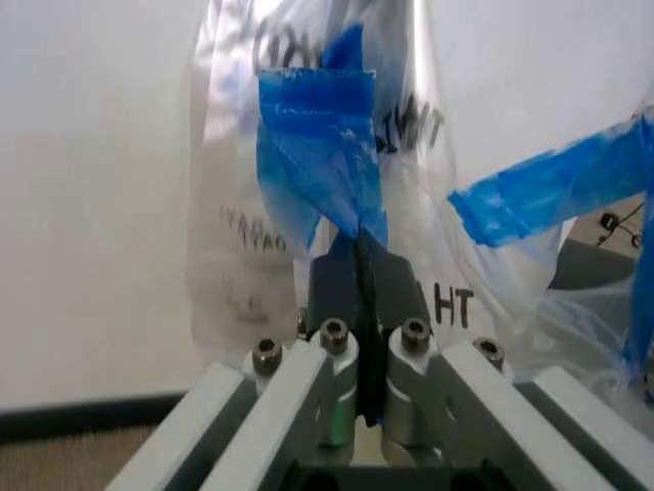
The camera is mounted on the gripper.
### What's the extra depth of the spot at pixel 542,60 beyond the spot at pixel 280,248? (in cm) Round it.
9

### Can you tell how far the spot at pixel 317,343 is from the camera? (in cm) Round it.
9

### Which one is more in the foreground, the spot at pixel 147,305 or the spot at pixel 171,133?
spot at pixel 171,133

